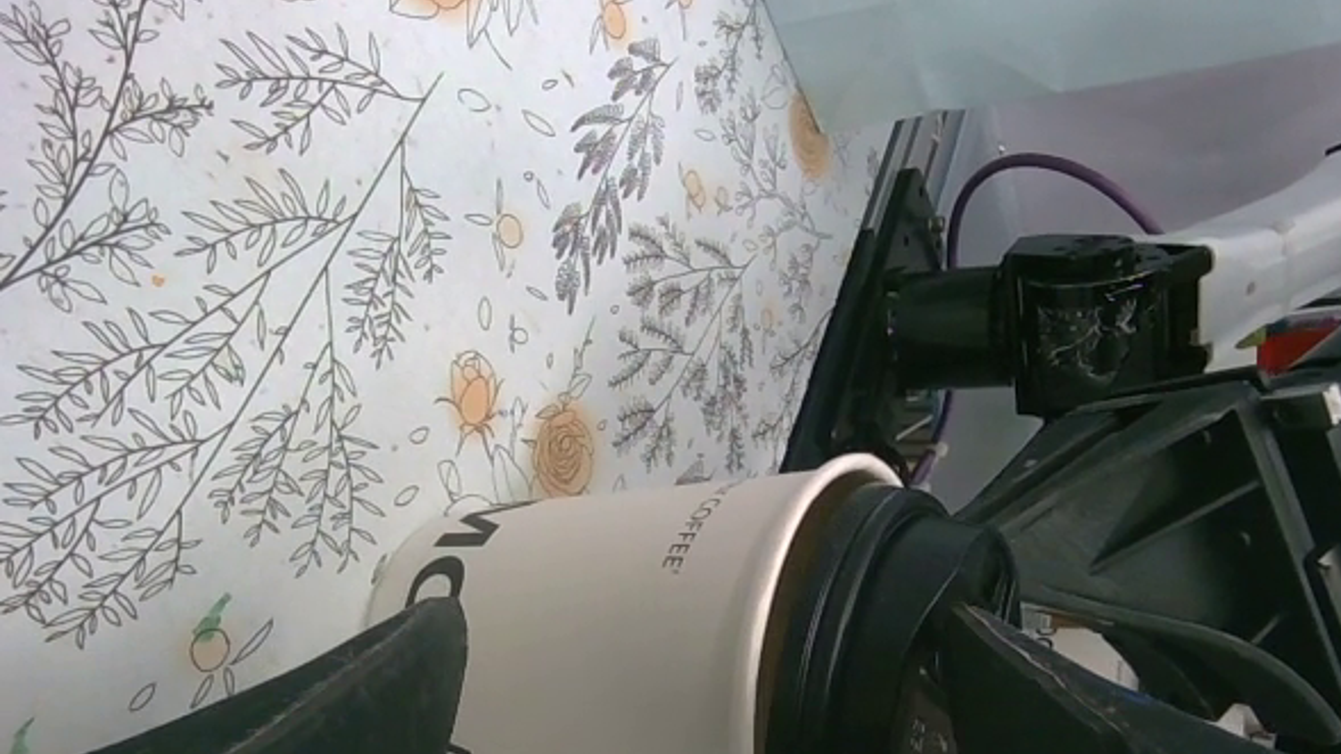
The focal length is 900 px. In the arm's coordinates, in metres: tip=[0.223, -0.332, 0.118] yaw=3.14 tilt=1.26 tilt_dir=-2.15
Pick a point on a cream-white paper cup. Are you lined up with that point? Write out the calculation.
Cream-white paper cup: at (615, 607)
Going straight down, the gripper lands at: (702, 621)
Gap right in the image ≈ 0.002 m
Gap up in the image ≈ 0.002 m
Image right, in the arm's axes = (cos(yaw), sin(yaw)) = (cos(3.14), sin(3.14)) = (-1.000, 0.002)
Image up, in the arm's axes = (-sin(yaw), cos(yaw)) = (-0.002, -1.000)
Move = gap right * image right + gap up * image up = 0.002 * (-1.000, 0.002) + 0.002 * (-0.002, -1.000) = (-0.002, -0.002) m
Goal = tip + move = (0.223, -0.332) + (-0.002, -0.002) = (0.221, -0.334) m
Length of the move = sqrt((-0.002)^2 + (-0.002)^2) = 0.003 m
Lined up (within 0.02 m)? 0.003 < 0.02, so yes
